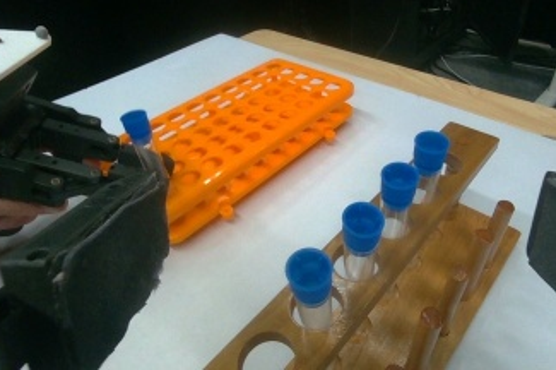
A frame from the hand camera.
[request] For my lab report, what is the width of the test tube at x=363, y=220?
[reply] Around 1.3 centimetres
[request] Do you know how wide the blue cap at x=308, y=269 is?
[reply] Around 1.5 centimetres
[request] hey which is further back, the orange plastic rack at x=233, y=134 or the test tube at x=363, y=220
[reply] The orange plastic rack
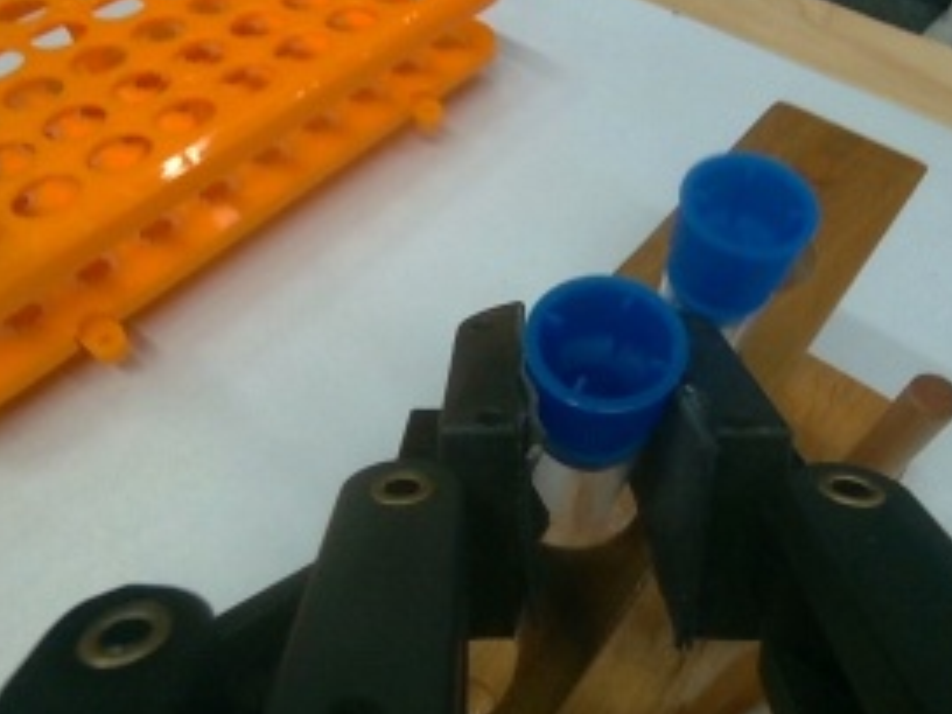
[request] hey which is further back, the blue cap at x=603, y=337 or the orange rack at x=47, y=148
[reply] The orange rack
